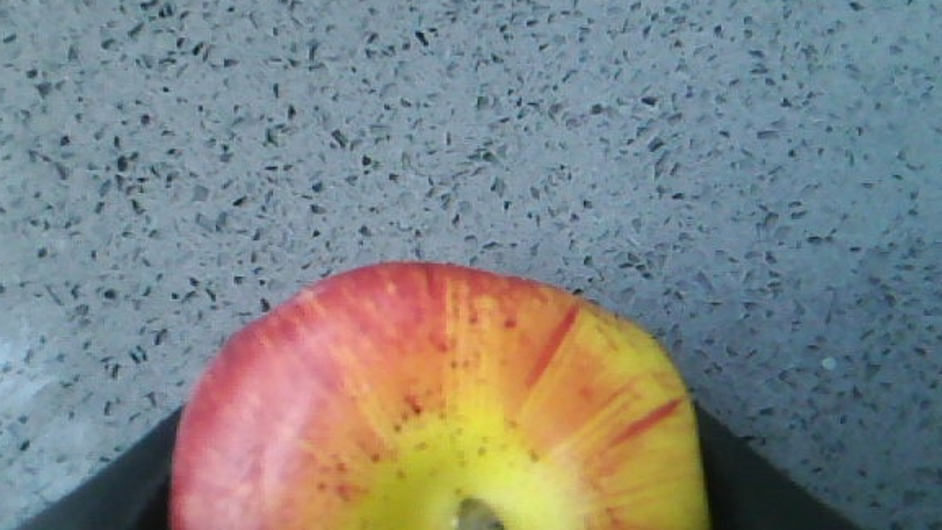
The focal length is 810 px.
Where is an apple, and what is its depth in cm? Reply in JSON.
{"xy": [439, 467], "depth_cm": 9.0}
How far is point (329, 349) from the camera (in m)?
0.087
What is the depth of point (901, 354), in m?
0.159
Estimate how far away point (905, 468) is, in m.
0.156
